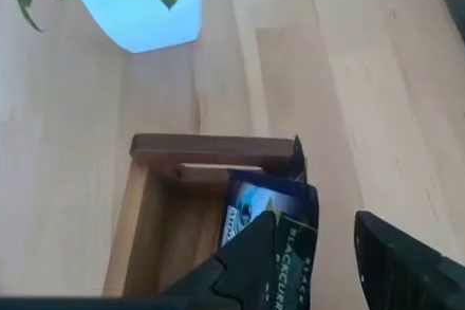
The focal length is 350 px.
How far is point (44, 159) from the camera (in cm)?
20.5
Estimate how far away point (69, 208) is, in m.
0.19
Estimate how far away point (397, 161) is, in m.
0.21
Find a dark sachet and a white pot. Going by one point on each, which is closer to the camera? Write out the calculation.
Dark sachet: at (283, 239), depth ≈ 11.3 cm
White pot: at (141, 16), depth ≈ 20.6 cm
Depths: 11.3 < 20.6
Closer to the camera: dark sachet
